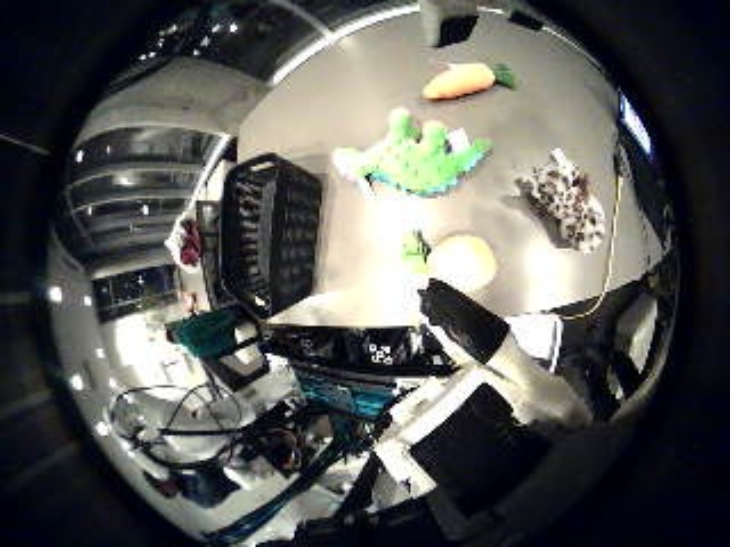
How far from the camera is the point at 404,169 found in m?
0.243

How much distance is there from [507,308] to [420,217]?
23.2 cm

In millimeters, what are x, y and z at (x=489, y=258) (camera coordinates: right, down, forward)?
(173, -14, 199)

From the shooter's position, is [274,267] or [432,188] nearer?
[432,188]

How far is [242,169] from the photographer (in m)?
0.366

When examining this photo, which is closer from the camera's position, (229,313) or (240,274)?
(240,274)

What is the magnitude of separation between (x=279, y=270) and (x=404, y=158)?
31.1 centimetres

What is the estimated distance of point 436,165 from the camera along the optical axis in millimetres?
215

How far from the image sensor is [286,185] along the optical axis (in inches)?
11.41

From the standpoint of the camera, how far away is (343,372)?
37.0 cm

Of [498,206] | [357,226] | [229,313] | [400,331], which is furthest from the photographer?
[229,313]

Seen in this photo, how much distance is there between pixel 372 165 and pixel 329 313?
1.175 feet

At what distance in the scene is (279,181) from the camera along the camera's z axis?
0.272 metres

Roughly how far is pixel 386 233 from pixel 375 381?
0.324 meters

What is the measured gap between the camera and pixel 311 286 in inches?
17.60

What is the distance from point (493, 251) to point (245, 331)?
246.9 centimetres

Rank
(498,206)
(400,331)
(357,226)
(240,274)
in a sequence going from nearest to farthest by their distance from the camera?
(498,206) → (357,226) → (400,331) → (240,274)

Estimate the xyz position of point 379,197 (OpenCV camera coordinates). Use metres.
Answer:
(0.035, -0.146, 0.329)

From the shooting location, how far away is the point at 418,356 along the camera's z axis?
66.9cm

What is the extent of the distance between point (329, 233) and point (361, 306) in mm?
188

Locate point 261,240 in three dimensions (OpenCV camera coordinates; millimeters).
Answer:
(-347, -98, 531)

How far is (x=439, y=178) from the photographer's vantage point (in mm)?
228

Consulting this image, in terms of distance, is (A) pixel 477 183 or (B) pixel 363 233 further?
(B) pixel 363 233
